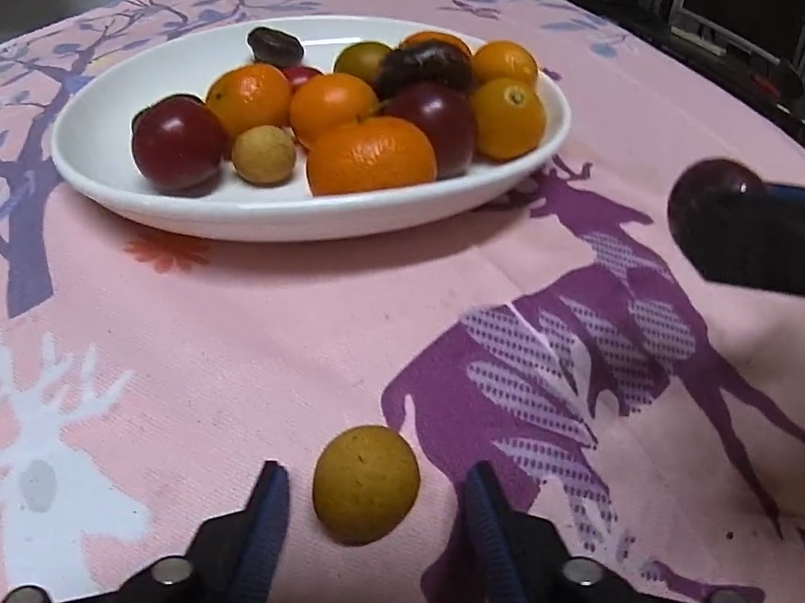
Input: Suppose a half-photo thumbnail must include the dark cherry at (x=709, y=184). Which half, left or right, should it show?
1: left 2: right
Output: 2
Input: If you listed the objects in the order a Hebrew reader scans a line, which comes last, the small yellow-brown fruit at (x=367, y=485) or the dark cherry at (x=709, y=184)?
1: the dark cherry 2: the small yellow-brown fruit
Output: 2
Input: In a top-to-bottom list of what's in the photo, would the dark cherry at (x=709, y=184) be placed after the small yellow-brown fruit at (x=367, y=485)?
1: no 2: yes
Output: 1
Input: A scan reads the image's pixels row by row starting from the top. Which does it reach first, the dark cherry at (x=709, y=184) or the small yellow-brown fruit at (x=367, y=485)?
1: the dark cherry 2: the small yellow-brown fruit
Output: 1
